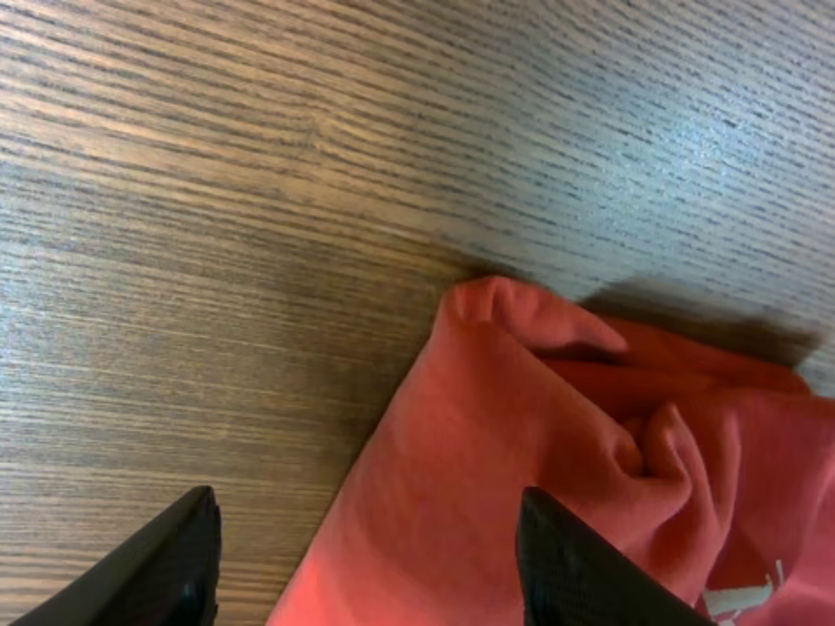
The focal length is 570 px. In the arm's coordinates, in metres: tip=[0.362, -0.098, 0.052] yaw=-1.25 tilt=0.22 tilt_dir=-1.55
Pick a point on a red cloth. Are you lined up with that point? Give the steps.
Red cloth: at (748, 480)
Where the gripper would land: (318, 323)
Offset right in the image ≈ 0.103 m
Offset up in the image ≈ -0.030 m
Image right, in the arm's axes = (cos(yaw), sin(yaw)) = (cos(-1.25), sin(-1.25)) = (0.315, -0.949)
Image up, in the arm's axes = (-sin(yaw), cos(yaw)) = (0.949, 0.315)
Move = offset right · image right + offset up · image up = 0.103 · (0.315, -0.949) + (-0.030) · (0.949, 0.315) = (0.004, -0.107) m
Goal = tip + move = (0.362, -0.098) + (0.004, -0.107) = (0.366, -0.205) m
Length of the move = √(0.004² + (-0.107)²) = 0.107 m
Lined up (within 0.02 m)? 0.107 ≥ 0.02, so no
